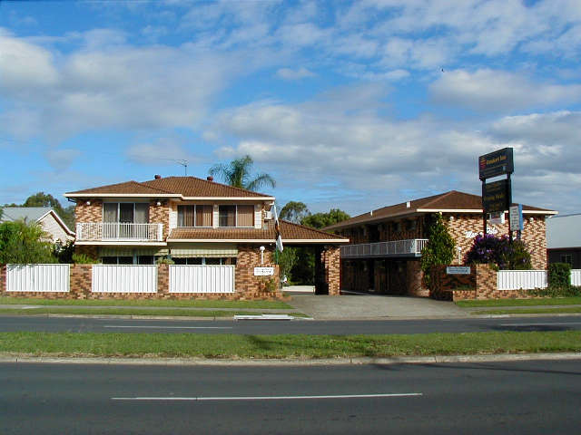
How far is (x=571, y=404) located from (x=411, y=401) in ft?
7.18

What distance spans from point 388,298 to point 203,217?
1130 centimetres

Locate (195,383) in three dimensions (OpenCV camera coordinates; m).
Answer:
(-1.55, 2.71, 9.99)

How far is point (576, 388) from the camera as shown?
382 inches

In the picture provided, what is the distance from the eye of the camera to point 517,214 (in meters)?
31.1

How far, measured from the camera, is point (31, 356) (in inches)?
470

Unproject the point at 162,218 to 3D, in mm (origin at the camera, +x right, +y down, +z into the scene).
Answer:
(-6947, 74, 33406)

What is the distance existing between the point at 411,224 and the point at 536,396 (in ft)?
102

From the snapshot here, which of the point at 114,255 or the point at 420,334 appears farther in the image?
the point at 114,255

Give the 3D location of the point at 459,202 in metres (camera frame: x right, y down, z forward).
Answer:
(10.72, -0.95, 38.84)

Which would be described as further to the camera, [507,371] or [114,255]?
[114,255]

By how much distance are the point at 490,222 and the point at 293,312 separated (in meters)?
14.7

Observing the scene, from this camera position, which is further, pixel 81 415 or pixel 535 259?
pixel 535 259

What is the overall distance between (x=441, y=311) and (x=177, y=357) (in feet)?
56.7

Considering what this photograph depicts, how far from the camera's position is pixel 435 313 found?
1030 inches

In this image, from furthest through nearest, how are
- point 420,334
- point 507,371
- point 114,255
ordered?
point 114,255
point 420,334
point 507,371

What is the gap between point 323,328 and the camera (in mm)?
19109

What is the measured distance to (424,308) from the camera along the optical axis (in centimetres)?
2762

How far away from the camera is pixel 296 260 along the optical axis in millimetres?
59438

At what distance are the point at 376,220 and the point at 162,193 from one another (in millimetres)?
17422

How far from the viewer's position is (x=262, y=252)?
3303 cm

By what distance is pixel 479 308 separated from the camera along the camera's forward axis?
27297 millimetres

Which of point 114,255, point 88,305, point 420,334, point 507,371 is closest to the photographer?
point 507,371
